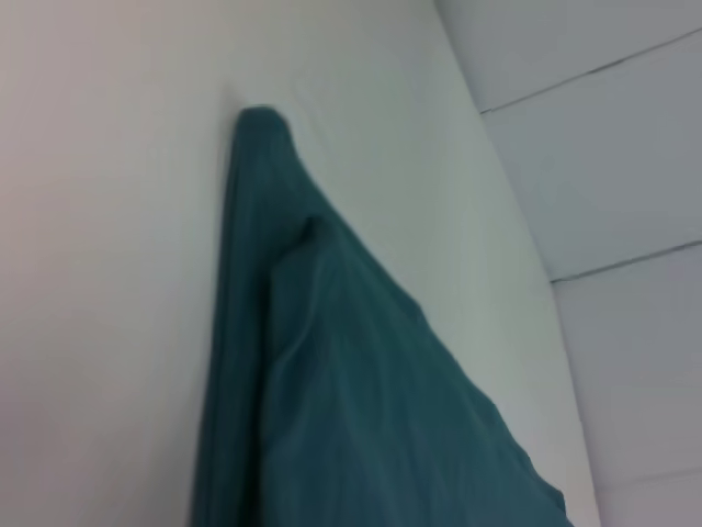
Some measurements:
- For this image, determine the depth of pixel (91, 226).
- Looks like 181 mm.
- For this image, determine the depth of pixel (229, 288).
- Looks like 229 mm.
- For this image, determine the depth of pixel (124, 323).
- Looks like 182 mm.
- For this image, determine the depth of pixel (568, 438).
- Looks like 825 mm.
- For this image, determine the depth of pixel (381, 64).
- Looks like 516 mm.
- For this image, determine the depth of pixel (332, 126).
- Looks like 375 mm.
